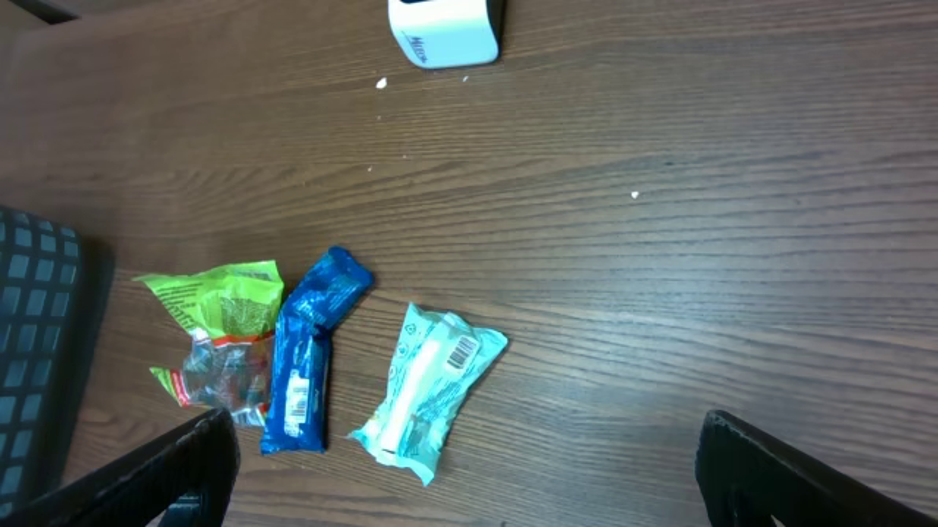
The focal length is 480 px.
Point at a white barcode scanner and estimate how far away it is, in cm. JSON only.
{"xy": [447, 30], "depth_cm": 39.4}
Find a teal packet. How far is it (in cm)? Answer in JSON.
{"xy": [447, 350], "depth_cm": 35.2}
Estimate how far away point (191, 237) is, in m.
0.531
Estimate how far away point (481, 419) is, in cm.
36.7
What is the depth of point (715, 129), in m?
0.344
